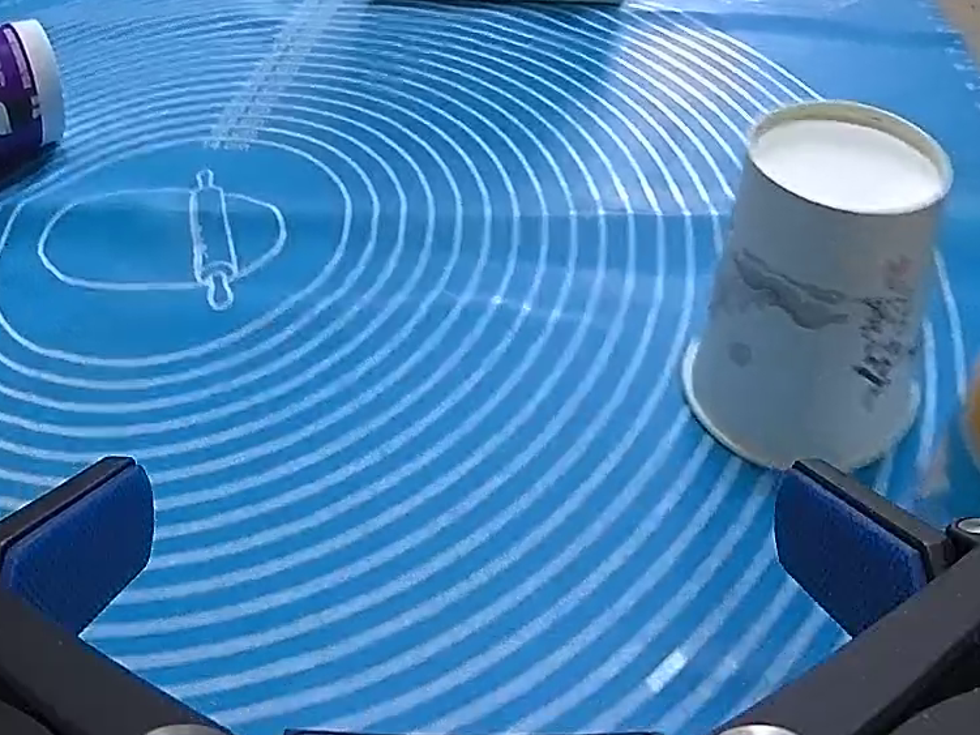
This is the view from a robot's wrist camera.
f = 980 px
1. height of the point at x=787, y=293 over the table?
Approx. 5.3 cm
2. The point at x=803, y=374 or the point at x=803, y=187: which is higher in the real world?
The point at x=803, y=187
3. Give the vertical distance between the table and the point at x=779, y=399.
Approx. 2.3 cm
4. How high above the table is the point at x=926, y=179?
Approx. 7.9 cm
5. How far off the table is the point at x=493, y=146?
Approx. 0.0 cm
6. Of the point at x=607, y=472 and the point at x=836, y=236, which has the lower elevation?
The point at x=607, y=472
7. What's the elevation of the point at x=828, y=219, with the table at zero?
Approx. 7.6 cm
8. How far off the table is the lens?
Approx. 20.0 cm
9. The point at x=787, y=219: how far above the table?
Approx. 7.2 cm
